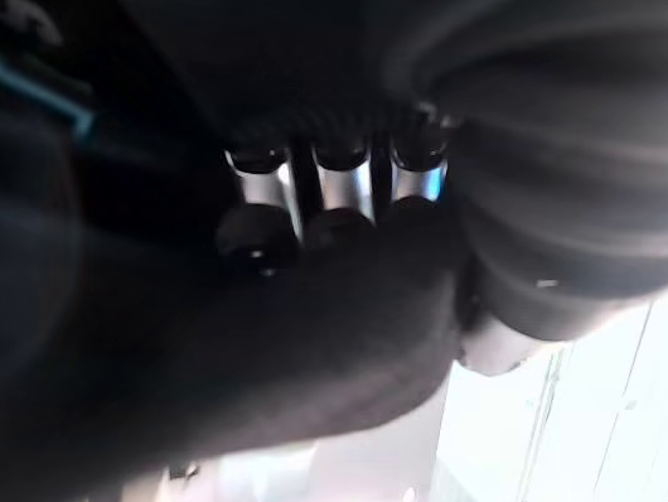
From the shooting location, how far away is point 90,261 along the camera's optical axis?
3.71 inches

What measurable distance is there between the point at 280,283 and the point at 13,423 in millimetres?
55

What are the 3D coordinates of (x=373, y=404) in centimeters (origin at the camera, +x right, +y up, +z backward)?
(0.8, -3.2, -7.7)

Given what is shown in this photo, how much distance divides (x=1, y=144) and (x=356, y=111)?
95mm

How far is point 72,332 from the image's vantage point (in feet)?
0.28

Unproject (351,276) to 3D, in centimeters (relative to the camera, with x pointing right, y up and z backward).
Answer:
(0.4, -0.5, -7.6)

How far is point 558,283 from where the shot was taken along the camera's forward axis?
65 millimetres

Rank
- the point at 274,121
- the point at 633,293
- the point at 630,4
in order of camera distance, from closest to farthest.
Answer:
1. the point at 630,4
2. the point at 633,293
3. the point at 274,121

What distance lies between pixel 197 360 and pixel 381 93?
6.9 centimetres

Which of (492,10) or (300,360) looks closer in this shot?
(492,10)

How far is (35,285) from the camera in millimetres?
93

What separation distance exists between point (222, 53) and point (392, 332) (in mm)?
71

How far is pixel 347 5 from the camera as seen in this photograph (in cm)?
7.8

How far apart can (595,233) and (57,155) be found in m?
0.14

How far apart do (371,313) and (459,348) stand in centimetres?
3.1

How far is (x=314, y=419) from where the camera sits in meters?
0.07

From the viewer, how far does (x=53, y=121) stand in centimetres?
12.1

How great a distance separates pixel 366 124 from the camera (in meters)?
0.10

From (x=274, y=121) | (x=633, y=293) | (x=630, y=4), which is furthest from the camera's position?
(x=274, y=121)

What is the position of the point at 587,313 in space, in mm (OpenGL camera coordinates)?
(48, -12, -68)

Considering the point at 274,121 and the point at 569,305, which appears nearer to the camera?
the point at 569,305

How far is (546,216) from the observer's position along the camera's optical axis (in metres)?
0.06
